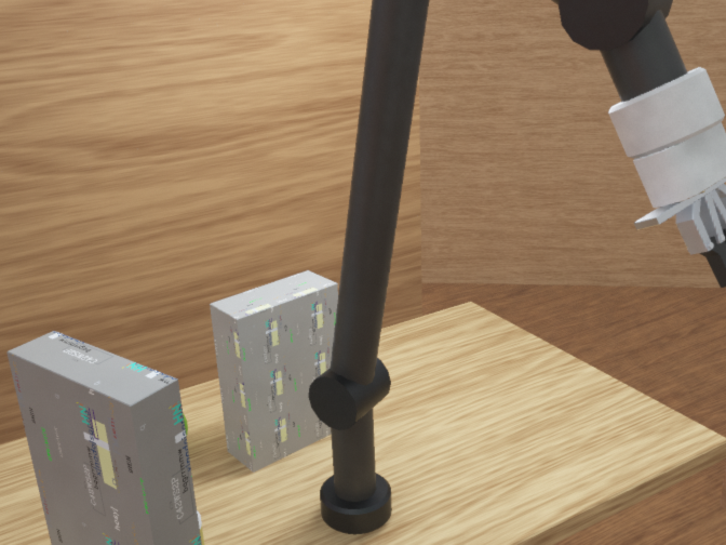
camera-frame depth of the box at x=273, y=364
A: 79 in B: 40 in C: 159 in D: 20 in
B: 40 in
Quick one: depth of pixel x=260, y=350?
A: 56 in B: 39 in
B: 39 in
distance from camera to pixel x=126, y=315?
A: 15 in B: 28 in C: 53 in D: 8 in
C: 53 in
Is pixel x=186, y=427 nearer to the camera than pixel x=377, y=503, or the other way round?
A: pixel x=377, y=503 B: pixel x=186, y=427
A: pixel x=377, y=503
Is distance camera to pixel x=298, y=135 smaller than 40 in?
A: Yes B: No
B: No
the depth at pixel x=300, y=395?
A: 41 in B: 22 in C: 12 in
A: 41 in
